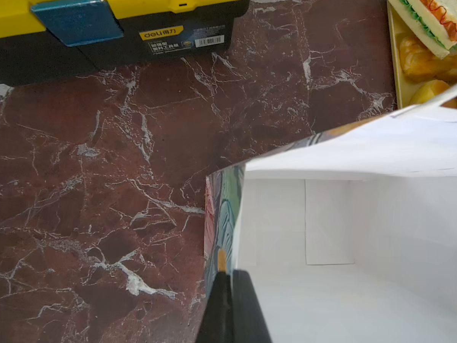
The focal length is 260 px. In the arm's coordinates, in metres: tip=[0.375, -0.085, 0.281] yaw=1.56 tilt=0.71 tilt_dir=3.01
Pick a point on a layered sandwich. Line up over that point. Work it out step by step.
Layered sandwich: pixel (437, 17)
Going straight down, the gripper lands at: (212, 222)
Gap right in the picture ≈ 0.310 m
Gap up in the picture ≈ 0.260 m
Picture right, in the arm's axes = (cos(yaw), sin(yaw)) = (cos(1.56), sin(1.56)) = (0.011, 1.000)
Picture up, in the arm's axes = (-sin(yaw), cos(yaw)) = (-1.000, 0.011)
Move = gap right × picture right + gap up × picture up = 0.310 × (0.011, 1.000) + 0.260 × (-1.000, 0.011) = (-0.257, 0.313) m
Goal = tip + move = (0.375, -0.085) + (-0.257, 0.313) = (0.118, 0.228) m
Distance to move = √((-0.257)² + 0.313²) = 0.405 m
Lined up before the move (within 0.02 m)? 0.405 ≥ 0.02, so no
